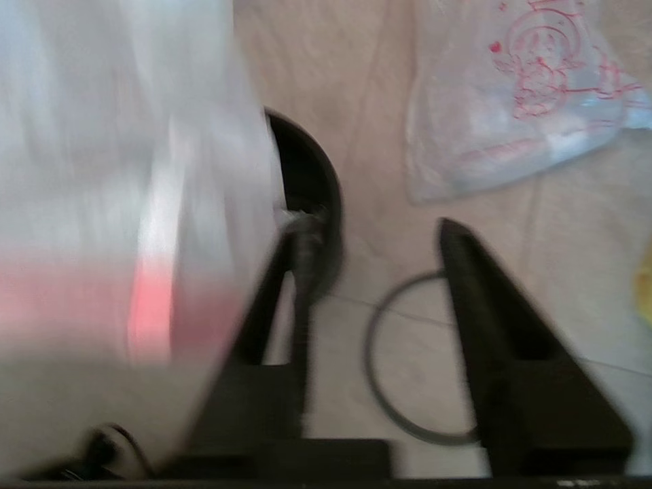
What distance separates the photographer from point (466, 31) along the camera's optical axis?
0.578 m

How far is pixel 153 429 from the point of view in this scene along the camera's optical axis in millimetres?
699

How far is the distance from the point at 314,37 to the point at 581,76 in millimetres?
415

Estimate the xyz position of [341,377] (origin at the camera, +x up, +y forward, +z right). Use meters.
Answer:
(-0.200, 0.658, 0.024)

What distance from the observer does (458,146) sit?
0.618 meters

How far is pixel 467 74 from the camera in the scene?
1.949 feet

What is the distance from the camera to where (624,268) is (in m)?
0.606

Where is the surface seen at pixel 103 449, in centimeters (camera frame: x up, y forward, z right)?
(-23.7, 51.0, -25.7)

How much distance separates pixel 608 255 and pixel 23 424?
0.964 meters

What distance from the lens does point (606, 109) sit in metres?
0.560

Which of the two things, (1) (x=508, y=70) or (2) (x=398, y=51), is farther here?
(2) (x=398, y=51)

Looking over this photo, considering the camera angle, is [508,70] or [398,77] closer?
[508,70]

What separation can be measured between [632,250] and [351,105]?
474 mm

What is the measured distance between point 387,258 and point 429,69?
0.281m

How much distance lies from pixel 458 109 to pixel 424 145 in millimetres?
68

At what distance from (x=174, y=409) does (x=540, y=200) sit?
0.650 metres

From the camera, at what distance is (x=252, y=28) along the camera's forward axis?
2.483 ft

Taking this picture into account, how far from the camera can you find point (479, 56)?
58.2cm

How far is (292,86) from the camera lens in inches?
28.77

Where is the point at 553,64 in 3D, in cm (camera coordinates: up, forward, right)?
(23.6, 55.9, 29.8)
